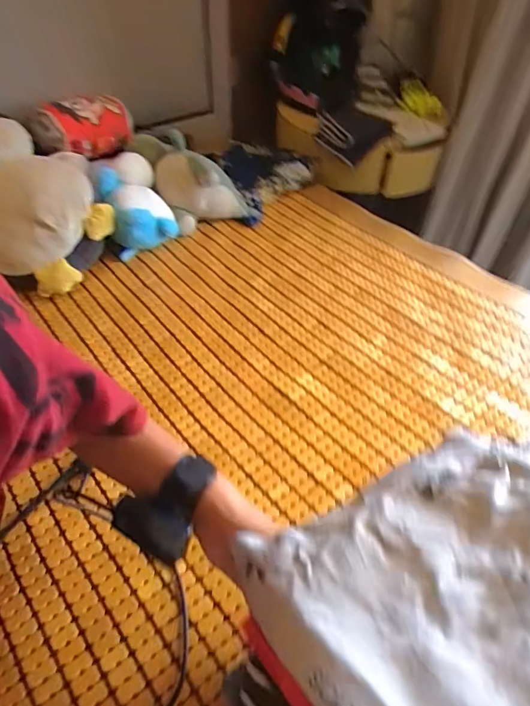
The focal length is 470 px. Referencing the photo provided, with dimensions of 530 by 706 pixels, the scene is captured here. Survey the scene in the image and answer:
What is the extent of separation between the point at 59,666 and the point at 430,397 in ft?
1.994

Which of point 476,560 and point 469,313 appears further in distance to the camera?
point 469,313

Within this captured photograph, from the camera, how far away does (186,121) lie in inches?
55.62

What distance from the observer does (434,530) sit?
0.316 metres

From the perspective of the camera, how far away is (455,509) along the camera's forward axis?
12.97 inches

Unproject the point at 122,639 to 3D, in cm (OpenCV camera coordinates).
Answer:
(-15.8, 31.8, 52.4)

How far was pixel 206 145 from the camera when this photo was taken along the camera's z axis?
1.472m

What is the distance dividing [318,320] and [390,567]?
2.017 feet

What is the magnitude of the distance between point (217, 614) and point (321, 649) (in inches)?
12.69

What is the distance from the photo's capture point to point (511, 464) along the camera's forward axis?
0.343 metres

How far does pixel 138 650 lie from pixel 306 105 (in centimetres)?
133.5

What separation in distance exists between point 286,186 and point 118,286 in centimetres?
53.7

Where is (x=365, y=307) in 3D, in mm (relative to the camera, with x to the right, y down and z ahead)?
(195, -89, 917)

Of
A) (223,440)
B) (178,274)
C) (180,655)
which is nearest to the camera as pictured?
(180,655)

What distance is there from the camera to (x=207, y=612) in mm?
540

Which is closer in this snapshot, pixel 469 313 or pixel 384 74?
pixel 469 313

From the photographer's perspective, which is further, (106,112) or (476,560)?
(106,112)

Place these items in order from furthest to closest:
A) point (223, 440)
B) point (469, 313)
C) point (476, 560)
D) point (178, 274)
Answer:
point (178, 274) > point (469, 313) > point (223, 440) > point (476, 560)

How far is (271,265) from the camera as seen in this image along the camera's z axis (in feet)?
3.380

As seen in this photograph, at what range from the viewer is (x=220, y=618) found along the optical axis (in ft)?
1.756

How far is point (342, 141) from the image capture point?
125.8cm

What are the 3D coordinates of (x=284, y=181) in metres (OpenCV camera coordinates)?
(0.051, -0.444, 1.225)

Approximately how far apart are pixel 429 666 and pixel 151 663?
0.366m
